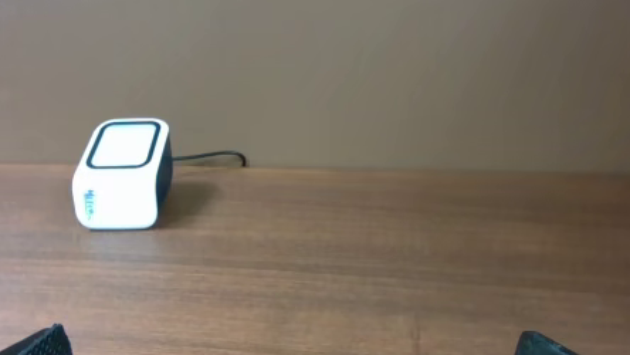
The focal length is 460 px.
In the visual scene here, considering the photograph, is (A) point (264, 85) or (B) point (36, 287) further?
(A) point (264, 85)

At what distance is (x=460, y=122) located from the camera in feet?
1.978

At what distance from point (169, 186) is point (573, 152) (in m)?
0.520

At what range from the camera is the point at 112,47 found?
1.893 ft

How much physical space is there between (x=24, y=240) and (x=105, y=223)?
0.085 metres

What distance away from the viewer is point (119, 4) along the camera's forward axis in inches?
21.80

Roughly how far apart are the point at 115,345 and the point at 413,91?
439 millimetres

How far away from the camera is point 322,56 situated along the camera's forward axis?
22.54 inches

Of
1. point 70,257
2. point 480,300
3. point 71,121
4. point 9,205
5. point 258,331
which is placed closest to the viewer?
point 258,331

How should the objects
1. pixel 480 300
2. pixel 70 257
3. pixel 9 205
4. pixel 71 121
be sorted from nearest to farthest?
pixel 480 300, pixel 70 257, pixel 9 205, pixel 71 121

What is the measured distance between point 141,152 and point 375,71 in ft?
0.972

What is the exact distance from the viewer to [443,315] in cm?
37.1

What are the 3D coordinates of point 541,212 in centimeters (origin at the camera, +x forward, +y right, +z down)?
(52.8, 25.3, 3.9)

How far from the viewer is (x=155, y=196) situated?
0.474m

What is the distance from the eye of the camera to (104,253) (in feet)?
1.464

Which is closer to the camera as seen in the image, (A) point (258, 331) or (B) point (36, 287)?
(A) point (258, 331)

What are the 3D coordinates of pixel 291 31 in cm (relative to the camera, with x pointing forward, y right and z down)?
(56.1, -2.9, -17.7)

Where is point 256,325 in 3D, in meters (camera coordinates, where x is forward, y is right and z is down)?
(0.359, -0.046, 0.117)

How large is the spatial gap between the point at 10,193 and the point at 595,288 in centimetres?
65.1

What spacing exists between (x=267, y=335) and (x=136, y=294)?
4.94 inches

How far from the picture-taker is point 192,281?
1.331 ft

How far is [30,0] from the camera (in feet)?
1.819

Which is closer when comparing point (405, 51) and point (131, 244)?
point (131, 244)
